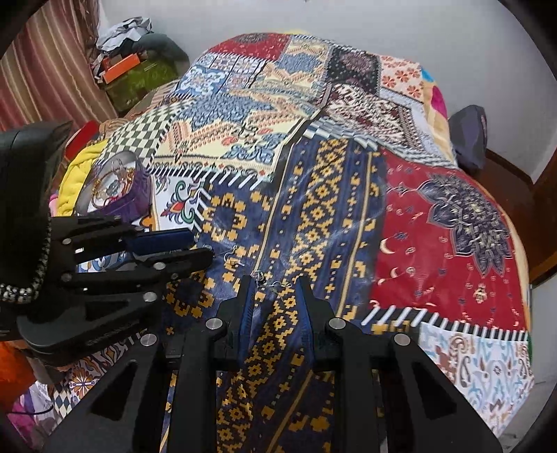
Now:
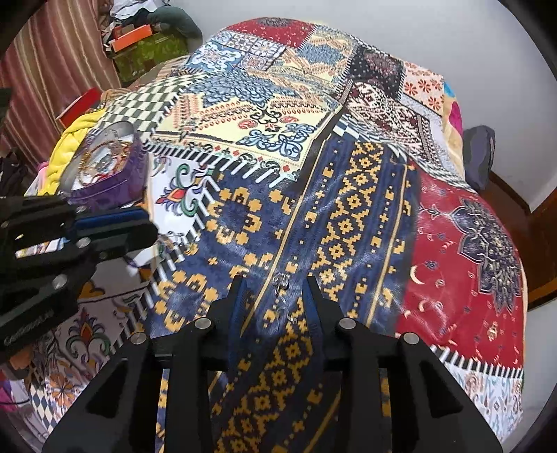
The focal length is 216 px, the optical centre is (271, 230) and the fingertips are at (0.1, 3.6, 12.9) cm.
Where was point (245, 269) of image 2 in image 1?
[236, 260]
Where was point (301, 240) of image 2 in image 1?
[281, 230]
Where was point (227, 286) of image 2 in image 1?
[222, 275]
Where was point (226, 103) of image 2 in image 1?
[210, 125]
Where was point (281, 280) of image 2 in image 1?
[267, 266]
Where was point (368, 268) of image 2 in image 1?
[342, 247]
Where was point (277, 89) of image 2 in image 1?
[254, 105]
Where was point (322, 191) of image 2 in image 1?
[294, 186]
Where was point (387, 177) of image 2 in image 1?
[352, 165]
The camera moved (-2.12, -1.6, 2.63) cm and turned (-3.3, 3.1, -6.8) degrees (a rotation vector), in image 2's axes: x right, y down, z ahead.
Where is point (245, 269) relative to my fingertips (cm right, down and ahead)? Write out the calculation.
Same point in image 1: (236, 260)
Lens distortion: small
With the camera's turn undone = (236, 260) rotated by (3.3, -3.1, 6.8) degrees = (222, 243)
Disparity in y = 243 - 269 = -26 px
Pixels from centre = 243 - 230 = 13 px
Depth = (focal length · move down - pixels from centre · move ahead) / disparity = (216 · (-1.6) - 13 · 2.63) / (-26) = (-345.6 - 34.19) / (-26) = -379.79 / (-26) = 14.6 cm
Right of the camera = (x - centre x) · depth / focal length = (245 - 271) · 14.6 / 216 = -1.8 cm
Down from the camera = (y - centre y) · depth / focal length = (269 - 230) · 14.6 / 216 = 2.6 cm
Offset = (right, down, depth) - fingertips = (-1.8, 2.6, 14.6) - (0.1, 3.6, 12.9) = (-1.9, -1.0, 1.7) cm
Between the fingers? no
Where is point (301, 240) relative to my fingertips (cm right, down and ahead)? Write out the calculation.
Same point in image 1: (281, 230)
Lens distortion: small
With the camera's turn undone = (281, 230) rotated by (3.3, -3.1, 6.8) degrees = (270, 218)
Disparity in x = 270 - 301 = -31 px
Pixels from centre = 270 - 271 = -1 px
Depth = (focal length · move right - pixels from centre · move ahead) / disparity = (216 · (-2.12) - (-1) · 2.63) / (-31) = (-457.92 - (-2.63)) / (-31) = -455.29 / (-31) = 14.7 cm
Right of the camera = (x - centre x) · depth / focal length = (301 - 271) · 14.7 / 216 = 2.0 cm
Down from the camera = (y - centre y) · depth / focal length = (240 - 230) · 14.7 / 216 = 0.7 cm
Offset = (right, down, depth) - fingertips = (2.0, 0.7, 14.7) - (0.1, 3.6, 12.9) = (1.9, -2.9, 1.8) cm
Between the fingers? no
